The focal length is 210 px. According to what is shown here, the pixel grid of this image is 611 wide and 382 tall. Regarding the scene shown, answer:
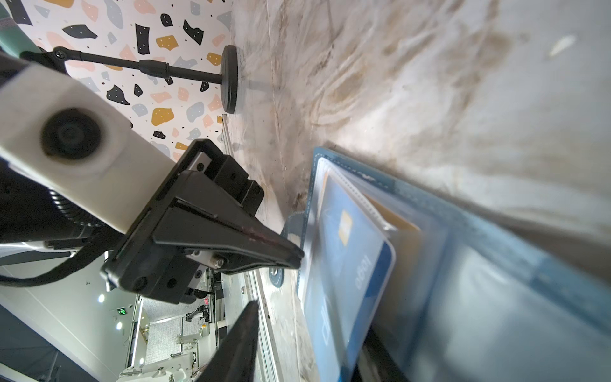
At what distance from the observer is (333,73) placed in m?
0.115

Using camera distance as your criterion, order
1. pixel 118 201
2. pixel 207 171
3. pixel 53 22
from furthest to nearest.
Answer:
pixel 53 22 > pixel 207 171 > pixel 118 201

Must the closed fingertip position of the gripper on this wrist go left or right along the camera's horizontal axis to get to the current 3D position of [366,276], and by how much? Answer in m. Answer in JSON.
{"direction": "right", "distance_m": 0.020}

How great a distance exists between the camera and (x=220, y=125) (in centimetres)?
62.5

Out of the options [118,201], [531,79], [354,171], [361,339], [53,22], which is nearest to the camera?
[531,79]

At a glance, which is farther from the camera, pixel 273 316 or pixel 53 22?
pixel 53 22

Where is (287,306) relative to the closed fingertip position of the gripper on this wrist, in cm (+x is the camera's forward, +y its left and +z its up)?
(9.6, 1.3, -4.6)

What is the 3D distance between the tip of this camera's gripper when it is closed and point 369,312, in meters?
0.040

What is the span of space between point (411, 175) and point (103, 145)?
4.92 inches

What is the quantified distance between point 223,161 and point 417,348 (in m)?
0.153

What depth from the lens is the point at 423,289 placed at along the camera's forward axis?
0.063 metres

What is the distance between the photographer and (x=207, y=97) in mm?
567

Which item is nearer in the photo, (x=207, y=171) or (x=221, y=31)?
(x=207, y=171)

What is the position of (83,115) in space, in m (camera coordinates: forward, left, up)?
(0.082, 0.084, 0.027)

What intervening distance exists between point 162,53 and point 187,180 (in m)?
0.513

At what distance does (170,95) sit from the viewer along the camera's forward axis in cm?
53.8

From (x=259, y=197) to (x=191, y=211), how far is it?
0.223 ft

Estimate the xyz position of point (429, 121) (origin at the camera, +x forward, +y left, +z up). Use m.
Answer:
(0.068, -0.041, 0.020)

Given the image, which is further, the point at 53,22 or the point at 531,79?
the point at 53,22

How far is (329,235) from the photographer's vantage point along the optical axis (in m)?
0.096

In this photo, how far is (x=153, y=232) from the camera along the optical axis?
11.6 centimetres

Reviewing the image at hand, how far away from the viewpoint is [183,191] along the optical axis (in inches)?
4.97

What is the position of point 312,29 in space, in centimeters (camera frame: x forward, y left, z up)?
(13.4, -0.7, 9.4)

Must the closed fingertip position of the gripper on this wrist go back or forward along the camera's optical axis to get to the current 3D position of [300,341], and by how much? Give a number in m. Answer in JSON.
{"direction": "forward", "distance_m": 0.071}

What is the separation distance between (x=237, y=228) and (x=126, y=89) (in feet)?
1.940

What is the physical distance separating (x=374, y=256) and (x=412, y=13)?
0.076 m

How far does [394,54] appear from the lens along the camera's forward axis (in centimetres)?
7.9
